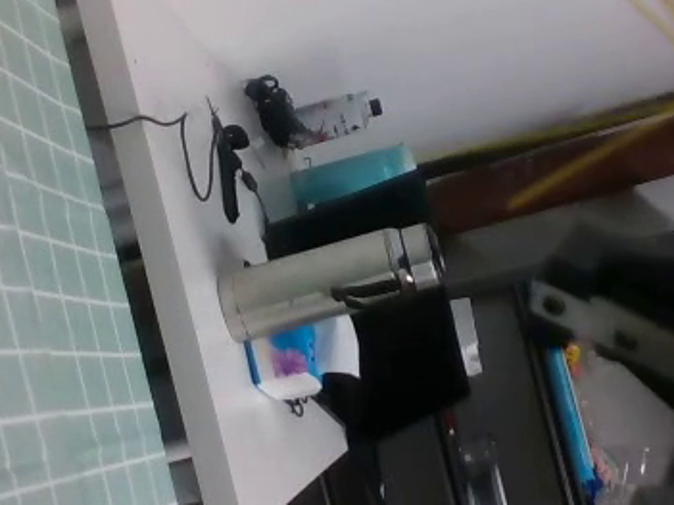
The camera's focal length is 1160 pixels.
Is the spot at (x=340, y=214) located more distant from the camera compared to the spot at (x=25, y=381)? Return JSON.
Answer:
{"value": true}
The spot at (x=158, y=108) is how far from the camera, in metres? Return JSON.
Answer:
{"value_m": 1.75}
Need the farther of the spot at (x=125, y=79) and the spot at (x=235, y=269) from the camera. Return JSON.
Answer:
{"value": "spot at (x=235, y=269)"}
